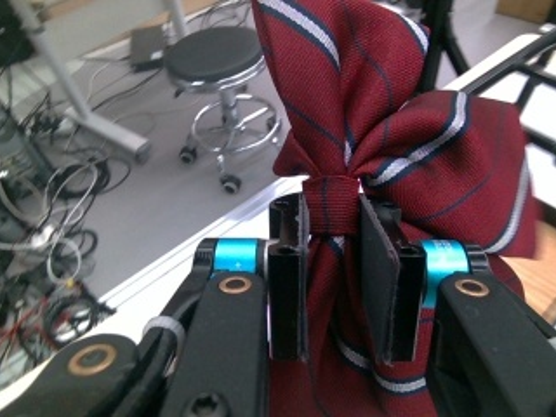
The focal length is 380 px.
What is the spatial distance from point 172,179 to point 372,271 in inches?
54.29

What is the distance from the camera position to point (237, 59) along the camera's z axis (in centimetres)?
105.8

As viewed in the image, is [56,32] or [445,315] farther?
[56,32]

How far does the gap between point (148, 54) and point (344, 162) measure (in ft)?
7.053

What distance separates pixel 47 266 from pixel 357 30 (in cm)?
130.4

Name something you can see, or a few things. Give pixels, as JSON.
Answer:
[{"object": "striped bow tie", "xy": [412, 148]}]

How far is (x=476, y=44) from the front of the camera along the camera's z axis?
6.076 ft

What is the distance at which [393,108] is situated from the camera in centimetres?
9.6

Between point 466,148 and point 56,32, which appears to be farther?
point 56,32

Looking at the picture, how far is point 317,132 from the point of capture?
9.0 cm

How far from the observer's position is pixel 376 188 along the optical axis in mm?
97

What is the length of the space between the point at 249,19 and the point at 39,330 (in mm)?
1938

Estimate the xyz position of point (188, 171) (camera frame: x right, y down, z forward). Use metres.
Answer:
(-0.331, -0.139, 1.422)

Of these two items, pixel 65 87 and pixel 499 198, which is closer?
pixel 499 198

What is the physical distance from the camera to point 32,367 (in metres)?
0.984

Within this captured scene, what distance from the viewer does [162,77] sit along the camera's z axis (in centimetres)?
189.4

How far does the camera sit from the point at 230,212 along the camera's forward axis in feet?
4.032

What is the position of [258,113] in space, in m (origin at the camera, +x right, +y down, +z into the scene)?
(-0.074, -0.359, 1.437)
